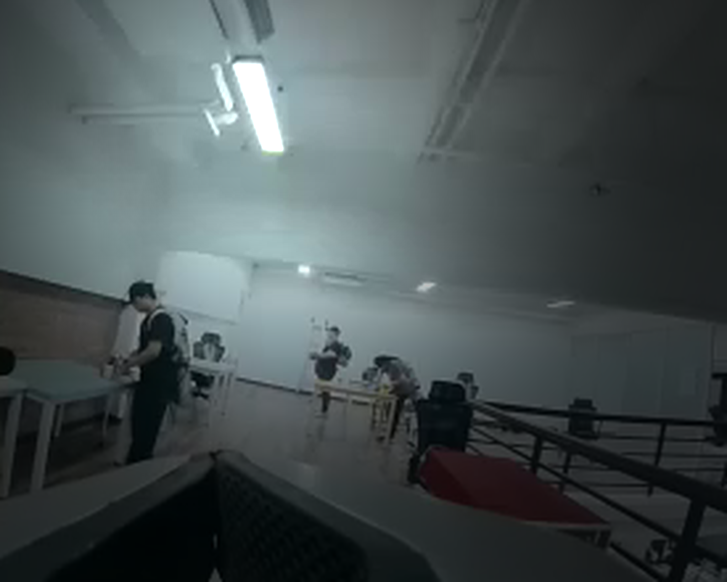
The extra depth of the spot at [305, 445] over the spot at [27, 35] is 342 centimeters.
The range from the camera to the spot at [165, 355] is 286 centimeters.
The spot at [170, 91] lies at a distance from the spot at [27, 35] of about 131 centimeters.
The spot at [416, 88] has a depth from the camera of 322 centimeters.
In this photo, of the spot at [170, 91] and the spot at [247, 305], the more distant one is the spot at [247, 305].
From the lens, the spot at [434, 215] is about 444 centimeters away.
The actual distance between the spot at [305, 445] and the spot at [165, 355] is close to 281 centimeters.
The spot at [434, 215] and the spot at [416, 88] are 151 centimeters apart.
